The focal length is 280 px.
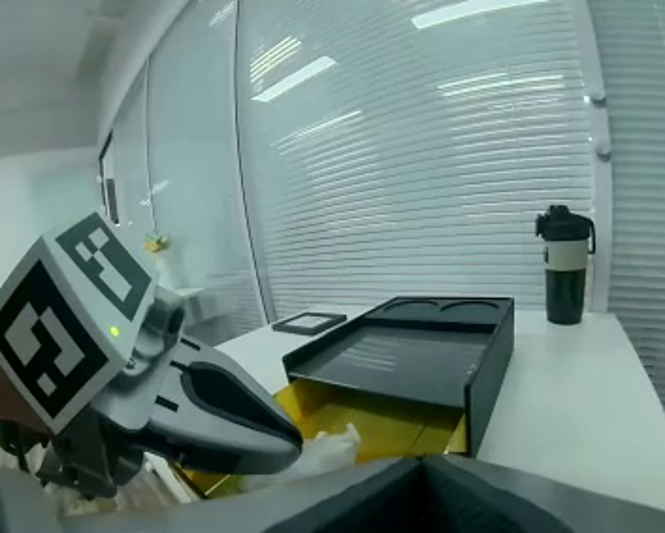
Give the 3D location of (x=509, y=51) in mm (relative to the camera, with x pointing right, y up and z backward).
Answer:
(311, 455, -441)

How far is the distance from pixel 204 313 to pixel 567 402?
1.603 metres

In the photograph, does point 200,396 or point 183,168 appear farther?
point 183,168

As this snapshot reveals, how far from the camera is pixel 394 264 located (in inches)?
27.62

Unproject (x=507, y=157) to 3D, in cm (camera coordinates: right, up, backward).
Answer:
(32.8, 23.2, -48.3)

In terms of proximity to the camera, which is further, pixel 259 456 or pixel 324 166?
pixel 324 166

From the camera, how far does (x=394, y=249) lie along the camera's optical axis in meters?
0.695

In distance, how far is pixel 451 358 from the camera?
0.824 feet

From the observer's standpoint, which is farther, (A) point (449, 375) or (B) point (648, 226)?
(B) point (648, 226)

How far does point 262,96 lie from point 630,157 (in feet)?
3.379

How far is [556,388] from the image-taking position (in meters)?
0.226

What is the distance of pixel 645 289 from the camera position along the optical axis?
323 mm

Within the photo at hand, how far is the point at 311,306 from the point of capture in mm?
939

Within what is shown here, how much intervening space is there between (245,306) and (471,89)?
107.9 centimetres

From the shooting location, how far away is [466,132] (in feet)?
1.748

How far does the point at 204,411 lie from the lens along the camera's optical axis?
0.156 metres

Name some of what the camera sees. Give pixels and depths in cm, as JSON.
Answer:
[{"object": "paper", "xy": [330, 445], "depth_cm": 19.3}, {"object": "black lid", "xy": [413, 332], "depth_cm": 33.7}]

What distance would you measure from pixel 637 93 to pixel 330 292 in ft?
2.914
